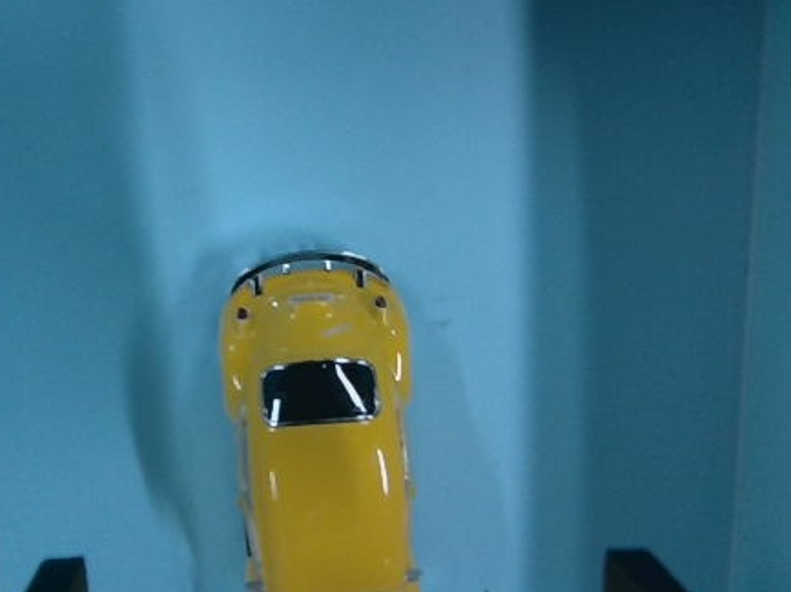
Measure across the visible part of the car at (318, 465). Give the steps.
True size ≈ 3.8 cm
Endpoints: (241, 471), (406, 460)
Apparent size = √((406 - 241)² + (471 - 460)²) = 165 px
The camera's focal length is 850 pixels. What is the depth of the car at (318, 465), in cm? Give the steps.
Distance = focal length × true size / apparent size = 850 × 3.8 / 165 = 19.6 cm
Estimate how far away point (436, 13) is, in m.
0.20
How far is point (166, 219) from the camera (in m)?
0.21
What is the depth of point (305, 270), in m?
0.21
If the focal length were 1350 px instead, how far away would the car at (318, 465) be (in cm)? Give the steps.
Distance = focal length × true size / apparent size = 1350 × 3.8 / 165 = 31.1 cm
